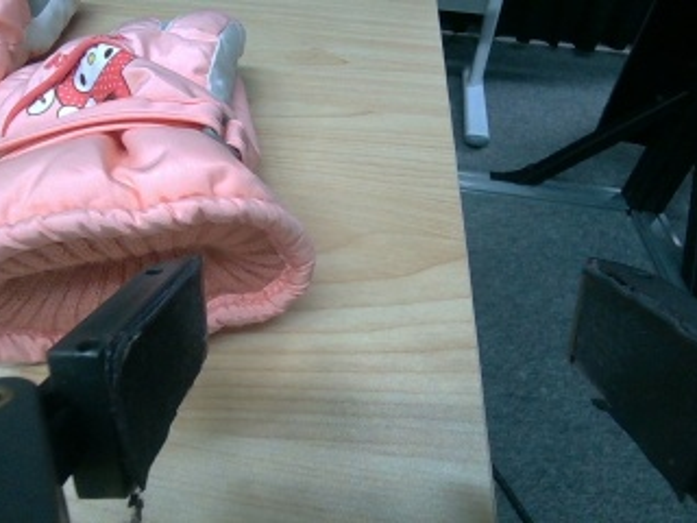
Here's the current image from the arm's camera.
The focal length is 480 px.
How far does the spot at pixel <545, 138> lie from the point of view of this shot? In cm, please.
Its depth is about 139.6 centimeters.
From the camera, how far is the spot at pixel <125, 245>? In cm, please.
10.7 centimeters from the camera.
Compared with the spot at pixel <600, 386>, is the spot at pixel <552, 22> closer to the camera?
Nope.
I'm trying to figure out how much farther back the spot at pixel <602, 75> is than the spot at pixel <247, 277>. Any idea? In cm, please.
Depth difference is 162.6 centimeters.
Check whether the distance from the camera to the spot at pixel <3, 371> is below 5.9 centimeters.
Nope.
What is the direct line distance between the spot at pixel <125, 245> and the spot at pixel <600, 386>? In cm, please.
Straight line: 10.3 centimeters.
